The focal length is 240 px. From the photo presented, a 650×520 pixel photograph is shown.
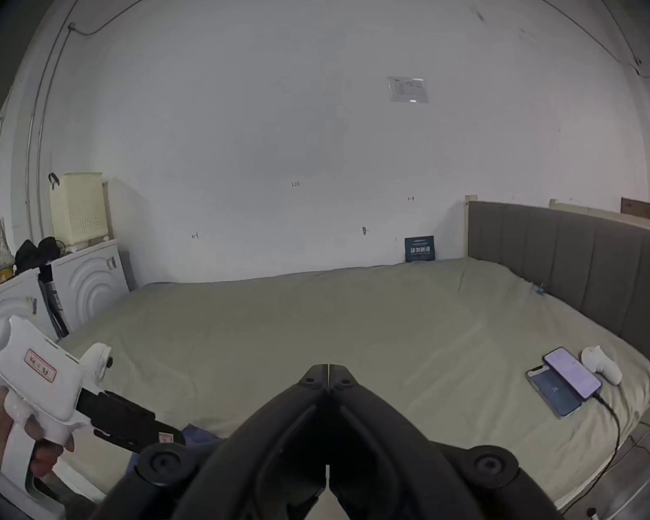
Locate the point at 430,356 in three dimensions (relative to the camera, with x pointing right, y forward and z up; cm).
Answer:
(23.2, 45.9, -21.4)

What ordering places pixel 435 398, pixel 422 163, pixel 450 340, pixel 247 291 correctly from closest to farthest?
1. pixel 435 398
2. pixel 450 340
3. pixel 247 291
4. pixel 422 163

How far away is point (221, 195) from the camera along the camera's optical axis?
1194 millimetres

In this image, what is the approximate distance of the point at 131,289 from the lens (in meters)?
1.353

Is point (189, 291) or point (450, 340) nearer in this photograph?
point (450, 340)

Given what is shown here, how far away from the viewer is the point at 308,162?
1.149 meters

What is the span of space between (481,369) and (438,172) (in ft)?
3.517

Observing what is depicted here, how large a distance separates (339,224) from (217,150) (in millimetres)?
798

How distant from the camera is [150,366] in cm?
48.0

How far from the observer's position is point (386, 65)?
992mm

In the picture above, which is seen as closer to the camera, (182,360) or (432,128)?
(182,360)

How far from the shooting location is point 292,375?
1.519 feet

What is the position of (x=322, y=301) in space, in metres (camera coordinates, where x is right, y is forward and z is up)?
(-0.011, 0.823, -0.147)

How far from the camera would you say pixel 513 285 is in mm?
647

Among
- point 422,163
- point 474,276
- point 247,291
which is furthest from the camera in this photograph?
point 422,163

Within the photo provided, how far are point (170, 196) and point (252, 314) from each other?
3.213 ft

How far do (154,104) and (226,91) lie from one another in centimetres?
54.3

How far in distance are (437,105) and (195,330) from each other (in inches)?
61.29

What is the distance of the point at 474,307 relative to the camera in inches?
23.81

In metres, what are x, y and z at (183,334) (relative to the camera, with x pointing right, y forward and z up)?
(-0.454, 0.646, -0.236)

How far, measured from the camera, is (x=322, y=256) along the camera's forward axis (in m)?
1.260

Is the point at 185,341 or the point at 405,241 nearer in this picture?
the point at 185,341

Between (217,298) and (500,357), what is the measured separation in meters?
1.023
